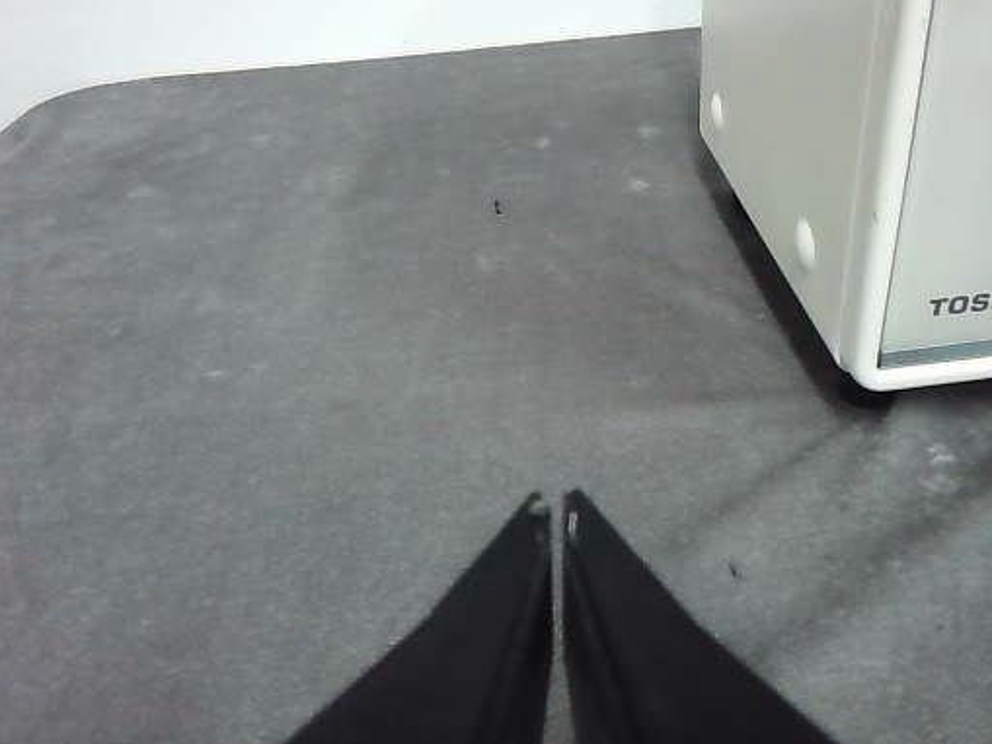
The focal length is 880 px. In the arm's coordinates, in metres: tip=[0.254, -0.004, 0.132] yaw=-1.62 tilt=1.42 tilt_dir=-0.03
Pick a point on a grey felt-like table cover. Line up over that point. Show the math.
Grey felt-like table cover: pixel (267, 330)
Where the gripper would land: below the picture
Error right in the picture ≈ -0.134 m
Error up in the picture ≈ 0.220 m
Picture right, in the arm's axes = (cos(yaw), sin(yaw)) = (cos(-1.62), sin(-1.62)) = (-0.049, -0.999)
Picture up, in the arm's axes = (-sin(yaw), cos(yaw)) = (0.999, -0.049)
Move = error right × picture right + error up × picture up = -0.134 × (-0.049, -0.999) + 0.220 × (0.999, -0.049) = (0.226, 0.123) m
New position = tip + move = (0.254, -0.004) + (0.226, 0.123) = (0.480, 0.119) m
Length of the move = √(0.226² + 0.123²) = 0.257 m
Lined up to begin with (within 0.02 m)? 0.257 ≥ 0.02, so no
